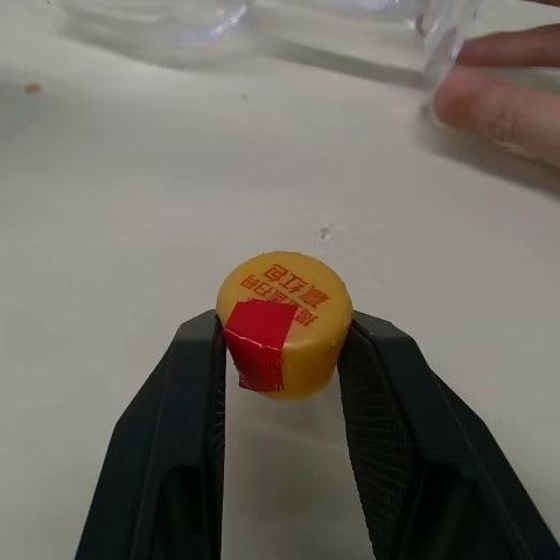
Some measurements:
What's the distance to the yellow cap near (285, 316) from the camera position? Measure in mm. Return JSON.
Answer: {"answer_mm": 85}
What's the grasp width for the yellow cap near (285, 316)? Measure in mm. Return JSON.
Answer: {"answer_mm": 25}
